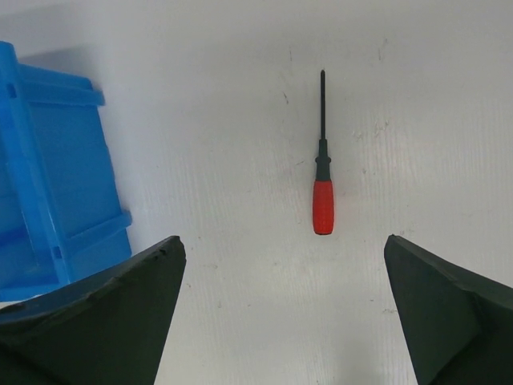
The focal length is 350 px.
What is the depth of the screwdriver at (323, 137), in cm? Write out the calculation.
Real size ≈ 16.5 cm
Endpoints: (323, 70), (323, 234)
Size in the image = 234 - 70 = 164 px
Depth = focal length · real size / size in the image = 350 · 16.5 / 164 = 35.2 cm
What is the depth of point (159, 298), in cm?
11.8
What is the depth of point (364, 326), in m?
0.399
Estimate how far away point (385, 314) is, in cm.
39.2
